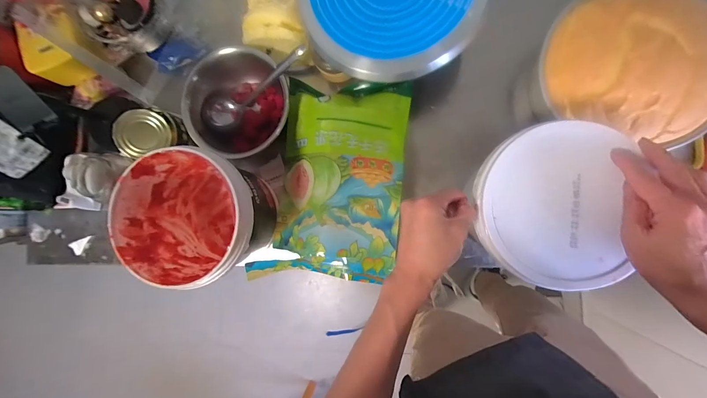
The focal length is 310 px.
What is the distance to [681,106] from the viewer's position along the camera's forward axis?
0.439 m

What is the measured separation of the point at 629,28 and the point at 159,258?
2.574 ft

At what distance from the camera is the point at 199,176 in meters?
0.586

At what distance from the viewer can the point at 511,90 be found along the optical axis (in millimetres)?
634

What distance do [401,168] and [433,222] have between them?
0.679 feet

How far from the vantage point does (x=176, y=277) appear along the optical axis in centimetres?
48.4

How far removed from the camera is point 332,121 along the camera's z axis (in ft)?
1.762

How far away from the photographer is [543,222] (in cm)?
38.1

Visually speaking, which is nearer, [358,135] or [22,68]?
[358,135]

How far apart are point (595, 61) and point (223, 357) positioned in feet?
5.270

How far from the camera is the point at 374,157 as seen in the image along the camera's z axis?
0.541 meters

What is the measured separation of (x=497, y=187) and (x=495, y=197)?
0.012 meters

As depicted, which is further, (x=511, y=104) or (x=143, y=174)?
(x=511, y=104)

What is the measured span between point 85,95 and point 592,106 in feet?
3.069

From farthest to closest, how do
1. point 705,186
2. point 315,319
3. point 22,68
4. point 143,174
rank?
1. point 315,319
2. point 22,68
3. point 143,174
4. point 705,186

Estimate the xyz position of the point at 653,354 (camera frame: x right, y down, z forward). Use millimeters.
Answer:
(906, 471, 952)

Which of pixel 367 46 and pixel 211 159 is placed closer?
pixel 211 159

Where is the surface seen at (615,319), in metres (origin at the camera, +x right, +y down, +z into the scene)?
(0.884, 0.406, 1.063)

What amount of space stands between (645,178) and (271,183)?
0.559 metres

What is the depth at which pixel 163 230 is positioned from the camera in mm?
557

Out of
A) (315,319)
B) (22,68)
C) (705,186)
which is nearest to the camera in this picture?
(705,186)

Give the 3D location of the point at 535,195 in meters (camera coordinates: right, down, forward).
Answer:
(0.222, -0.005, 0.384)

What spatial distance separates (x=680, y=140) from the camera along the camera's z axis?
46.1cm
